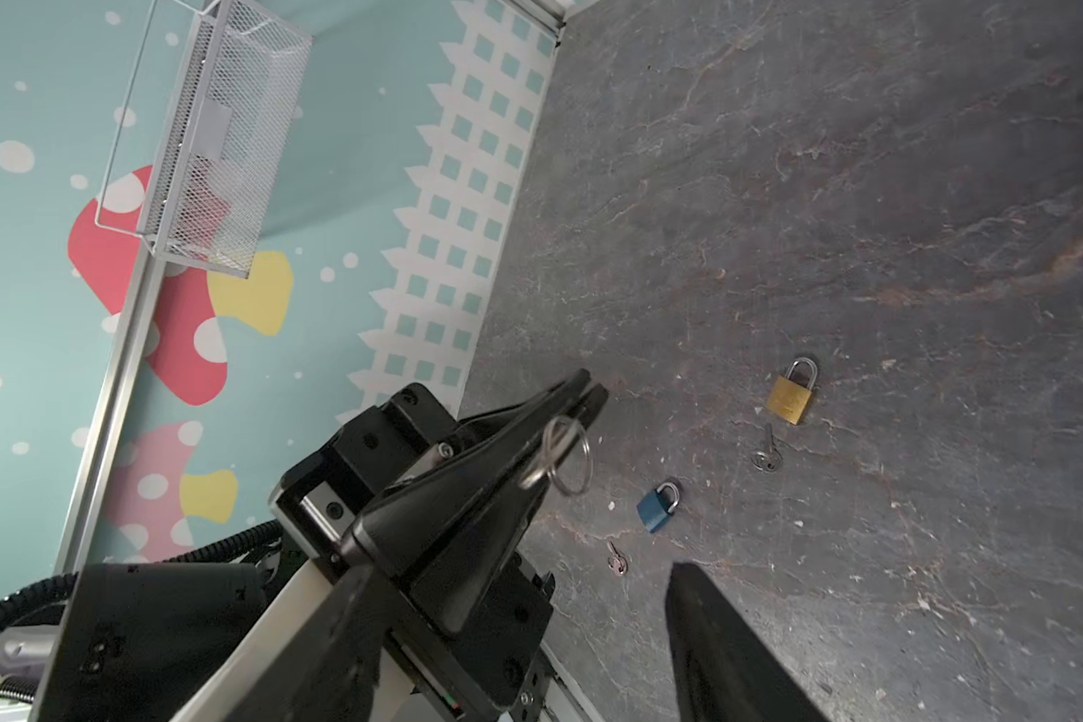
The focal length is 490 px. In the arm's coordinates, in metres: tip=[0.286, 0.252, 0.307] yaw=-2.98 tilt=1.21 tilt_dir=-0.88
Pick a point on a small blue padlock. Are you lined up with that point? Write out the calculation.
Small blue padlock: at (657, 508)
Spot straight below the gripper: (983, 588)
Gap right in the picture ≈ -0.194 m
Gap up in the picture ≈ 0.057 m
Picture right, in the arm's axes = (cos(yaw), sin(yaw)) = (cos(-2.98), sin(-2.98)) = (-0.987, -0.161)
Picture up, in the arm's axes = (-sin(yaw), cos(yaw)) = (0.161, -0.987)
Move = gap right × picture right + gap up × picture up = -0.194 × (-0.987, -0.161) + 0.057 × (0.161, -0.987) = (0.201, -0.025) m
New position = tip + move = (0.286, 0.252) + (0.201, -0.025) = (0.487, 0.227) m
Distance to move = √(0.201² + (-0.025)²) = 0.203 m
Lined up (within 0.02 m)? 0.203 ≥ 0.02, so no
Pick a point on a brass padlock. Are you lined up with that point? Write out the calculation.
Brass padlock: at (789, 398)
Spot straight below the gripper: (983, 588)
Gap right in the picture ≈ -0.066 m
Gap up in the picture ≈ 0.111 m
Picture right, in the arm's axes = (cos(yaw), sin(yaw)) = (cos(-2.98), sin(-2.98)) = (-0.987, -0.161)
Picture up, in the arm's axes = (-sin(yaw), cos(yaw)) = (0.161, -0.987)
Move = gap right × picture right + gap up × picture up = -0.066 × (-0.987, -0.161) + 0.111 × (0.161, -0.987) = (0.083, -0.099) m
New position = tip + move = (0.286, 0.252) + (0.083, -0.099) = (0.369, 0.153) m
Distance to move = √(0.083² + (-0.099)²) = 0.129 m
Lined up (within 0.02 m)? 0.129 ≥ 0.02, so no
